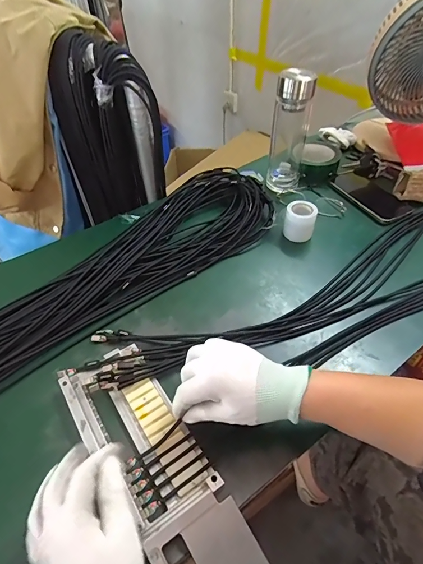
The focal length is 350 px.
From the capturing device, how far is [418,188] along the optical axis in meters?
0.604

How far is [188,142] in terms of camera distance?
7.159 feet

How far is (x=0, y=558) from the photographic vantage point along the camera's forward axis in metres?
0.312

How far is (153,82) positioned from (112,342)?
216.2cm

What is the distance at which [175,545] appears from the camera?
0.311m

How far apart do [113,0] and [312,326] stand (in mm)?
892

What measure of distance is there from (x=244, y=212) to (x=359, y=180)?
25.4 centimetres

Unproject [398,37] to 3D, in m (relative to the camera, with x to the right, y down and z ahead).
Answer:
(0.294, -0.386, 0.545)

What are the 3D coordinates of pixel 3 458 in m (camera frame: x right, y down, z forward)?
(-0.217, 0.185, 0.361)

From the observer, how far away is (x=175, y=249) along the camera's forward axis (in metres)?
0.565

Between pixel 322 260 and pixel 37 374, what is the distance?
0.442 m

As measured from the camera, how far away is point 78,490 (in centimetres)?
29.2

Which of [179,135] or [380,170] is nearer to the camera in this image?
[380,170]

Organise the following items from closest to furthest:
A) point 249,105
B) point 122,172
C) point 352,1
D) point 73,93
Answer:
point 73,93, point 122,172, point 352,1, point 249,105

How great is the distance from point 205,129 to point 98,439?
74.24 inches

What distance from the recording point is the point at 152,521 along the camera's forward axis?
32.1 centimetres

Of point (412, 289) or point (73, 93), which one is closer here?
point (412, 289)

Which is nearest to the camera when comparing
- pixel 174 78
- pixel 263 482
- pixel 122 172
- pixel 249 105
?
pixel 263 482

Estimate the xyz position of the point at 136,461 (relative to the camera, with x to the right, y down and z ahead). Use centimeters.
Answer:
(-7.7, 18.5, 35.5)

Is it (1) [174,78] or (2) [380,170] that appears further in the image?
(1) [174,78]

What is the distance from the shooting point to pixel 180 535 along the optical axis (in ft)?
1.032

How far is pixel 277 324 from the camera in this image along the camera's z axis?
47.0 cm

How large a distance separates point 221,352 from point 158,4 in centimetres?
201.2
